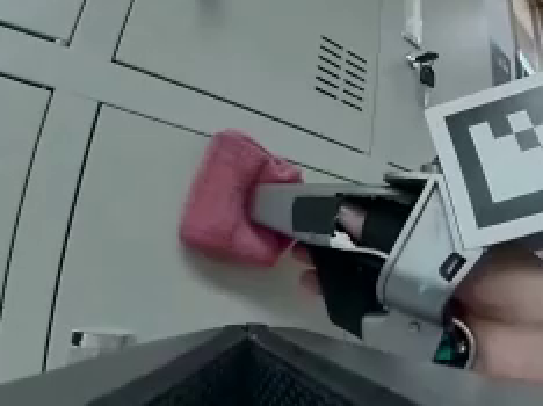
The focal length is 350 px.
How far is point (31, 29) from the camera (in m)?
0.20
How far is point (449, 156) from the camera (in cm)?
13.0
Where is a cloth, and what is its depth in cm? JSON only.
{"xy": [219, 228], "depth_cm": 21.6}
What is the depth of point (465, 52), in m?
0.49
